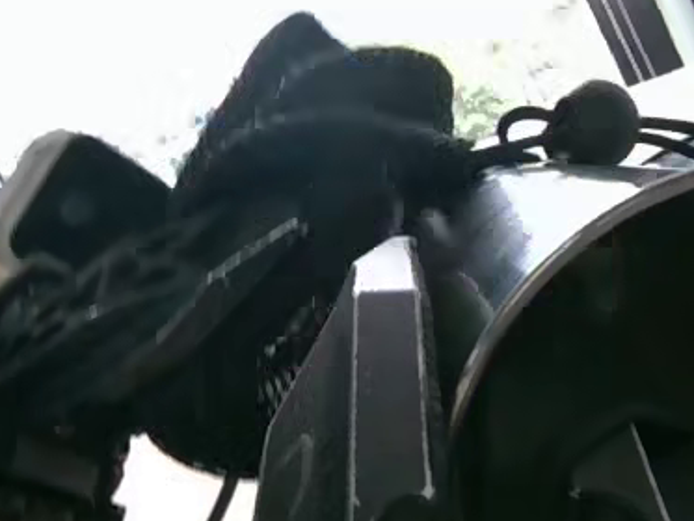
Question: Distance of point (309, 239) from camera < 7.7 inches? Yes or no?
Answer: Yes

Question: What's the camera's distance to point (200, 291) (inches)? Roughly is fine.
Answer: 5

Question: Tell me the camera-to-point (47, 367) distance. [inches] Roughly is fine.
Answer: 5

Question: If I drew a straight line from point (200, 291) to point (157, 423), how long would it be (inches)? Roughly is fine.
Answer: 1

